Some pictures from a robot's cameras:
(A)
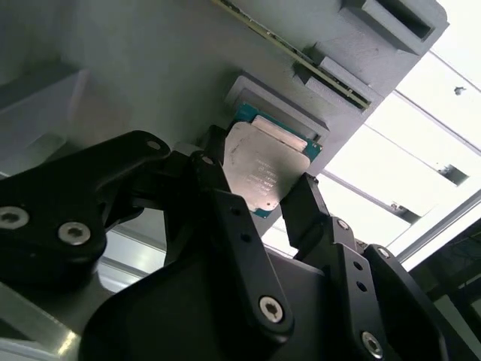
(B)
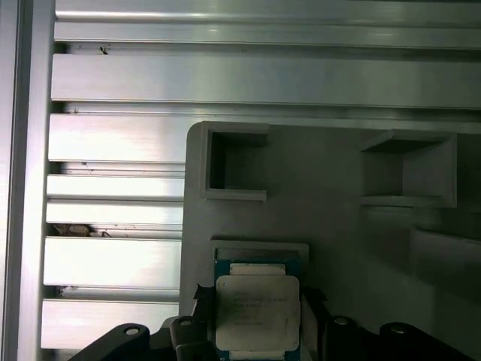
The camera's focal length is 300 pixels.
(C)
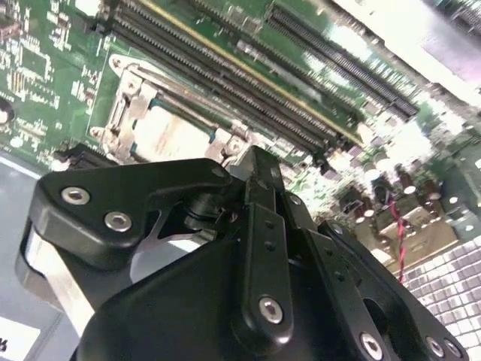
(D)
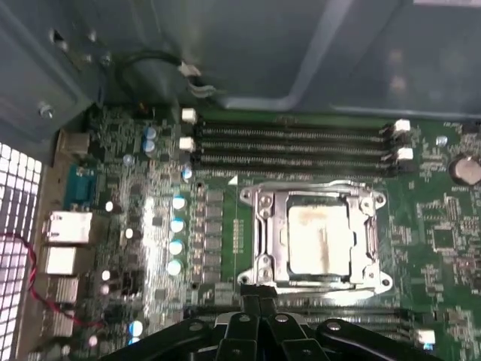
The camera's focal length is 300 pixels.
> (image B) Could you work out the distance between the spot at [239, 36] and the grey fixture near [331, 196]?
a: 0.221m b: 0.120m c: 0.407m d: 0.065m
b
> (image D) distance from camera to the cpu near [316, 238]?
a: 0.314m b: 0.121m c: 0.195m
c
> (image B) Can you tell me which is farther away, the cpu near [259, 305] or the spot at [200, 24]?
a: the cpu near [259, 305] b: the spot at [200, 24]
b
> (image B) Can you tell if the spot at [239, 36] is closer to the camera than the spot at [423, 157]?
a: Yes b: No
b
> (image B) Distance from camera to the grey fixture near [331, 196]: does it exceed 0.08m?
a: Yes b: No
a
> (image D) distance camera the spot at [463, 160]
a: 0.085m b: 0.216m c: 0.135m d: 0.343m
b
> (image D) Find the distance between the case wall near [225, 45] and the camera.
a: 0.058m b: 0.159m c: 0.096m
b
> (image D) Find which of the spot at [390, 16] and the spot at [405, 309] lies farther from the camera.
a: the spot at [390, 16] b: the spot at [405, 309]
b
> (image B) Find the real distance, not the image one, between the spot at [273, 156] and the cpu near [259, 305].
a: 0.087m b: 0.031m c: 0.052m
a
